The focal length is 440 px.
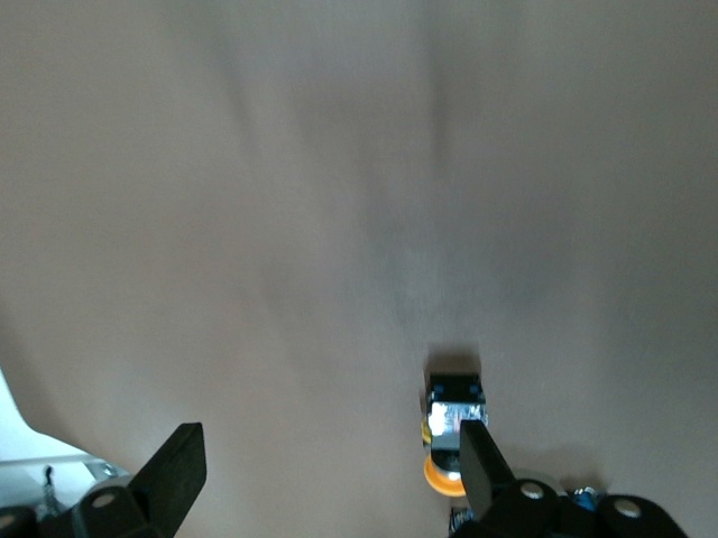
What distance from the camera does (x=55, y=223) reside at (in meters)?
0.255

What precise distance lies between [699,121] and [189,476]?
0.259 metres

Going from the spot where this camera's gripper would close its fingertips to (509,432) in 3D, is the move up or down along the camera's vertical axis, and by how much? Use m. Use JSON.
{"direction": "down", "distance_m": 0.054}

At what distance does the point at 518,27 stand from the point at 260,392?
0.266 meters

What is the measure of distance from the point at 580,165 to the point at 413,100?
0.089 meters

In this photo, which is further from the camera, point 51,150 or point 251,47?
point 51,150

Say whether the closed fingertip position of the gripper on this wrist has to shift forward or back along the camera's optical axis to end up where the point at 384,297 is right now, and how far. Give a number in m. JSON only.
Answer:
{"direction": "forward", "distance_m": 0.097}

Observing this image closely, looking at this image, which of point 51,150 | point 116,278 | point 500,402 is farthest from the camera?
point 500,402

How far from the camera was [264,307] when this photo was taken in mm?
271

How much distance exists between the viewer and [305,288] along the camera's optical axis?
0.860 ft

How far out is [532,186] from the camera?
222 mm

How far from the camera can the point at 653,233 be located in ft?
0.748

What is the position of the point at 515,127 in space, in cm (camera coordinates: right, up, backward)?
(7.4, 7.0, -20.9)

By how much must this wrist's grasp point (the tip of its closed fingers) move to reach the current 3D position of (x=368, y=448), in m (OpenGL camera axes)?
(0.016, -0.074, -0.161)

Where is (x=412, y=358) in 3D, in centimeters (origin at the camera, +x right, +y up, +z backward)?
(3.3, -5.7, -28.1)

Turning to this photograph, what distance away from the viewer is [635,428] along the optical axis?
0.293 metres

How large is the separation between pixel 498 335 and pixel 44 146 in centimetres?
28.0

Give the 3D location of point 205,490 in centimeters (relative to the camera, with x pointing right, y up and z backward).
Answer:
(-13.2, -18.6, -36.4)

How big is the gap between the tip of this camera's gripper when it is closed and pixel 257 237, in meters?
0.126

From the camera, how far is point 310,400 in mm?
305

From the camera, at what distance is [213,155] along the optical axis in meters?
0.228

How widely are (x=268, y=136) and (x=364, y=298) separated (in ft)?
0.351

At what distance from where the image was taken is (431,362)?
28.1cm

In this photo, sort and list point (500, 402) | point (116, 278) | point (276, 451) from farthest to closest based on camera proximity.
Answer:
point (276, 451), point (500, 402), point (116, 278)

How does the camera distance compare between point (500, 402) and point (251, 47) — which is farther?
point (500, 402)

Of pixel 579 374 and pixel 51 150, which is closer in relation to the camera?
pixel 51 150

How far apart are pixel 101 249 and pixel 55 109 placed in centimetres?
8.0
